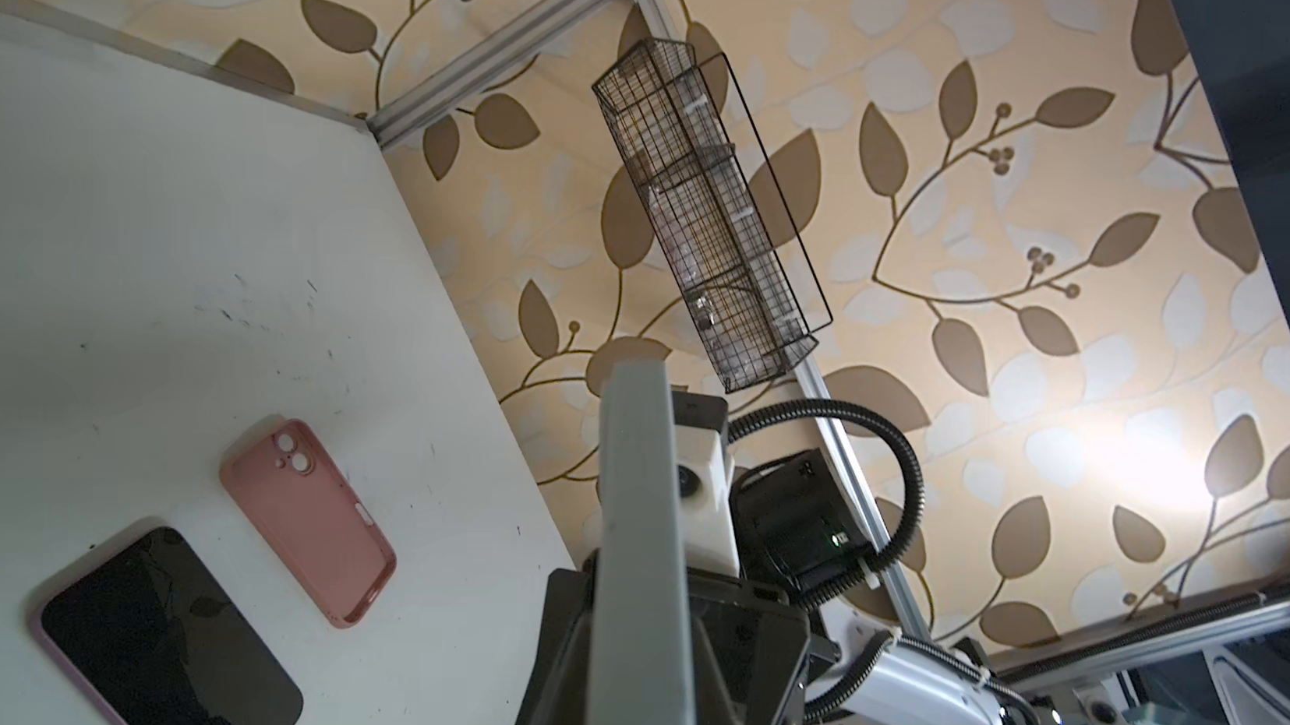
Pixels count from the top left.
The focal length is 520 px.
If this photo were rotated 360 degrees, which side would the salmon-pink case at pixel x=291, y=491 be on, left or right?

Left.

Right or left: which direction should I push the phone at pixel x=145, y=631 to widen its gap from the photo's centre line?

Left.

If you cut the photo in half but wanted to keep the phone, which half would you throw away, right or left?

Right.

